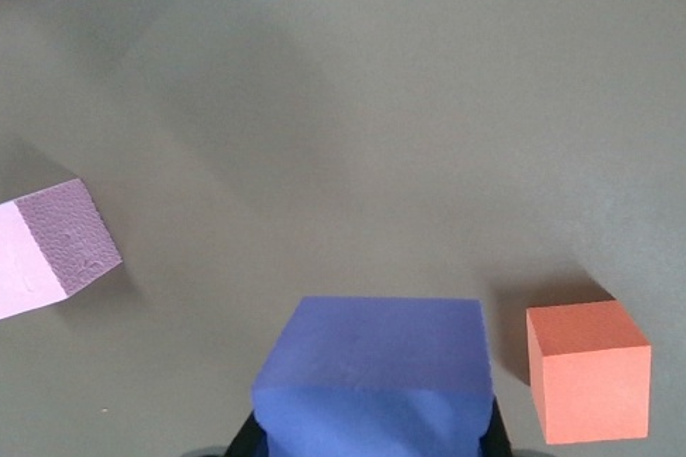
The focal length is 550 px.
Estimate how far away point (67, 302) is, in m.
0.37
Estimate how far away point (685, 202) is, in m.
0.34
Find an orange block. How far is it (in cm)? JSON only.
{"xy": [592, 356], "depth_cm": 30.5}
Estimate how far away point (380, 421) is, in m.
0.13
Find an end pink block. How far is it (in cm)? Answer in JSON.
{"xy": [30, 250], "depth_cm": 29.5}
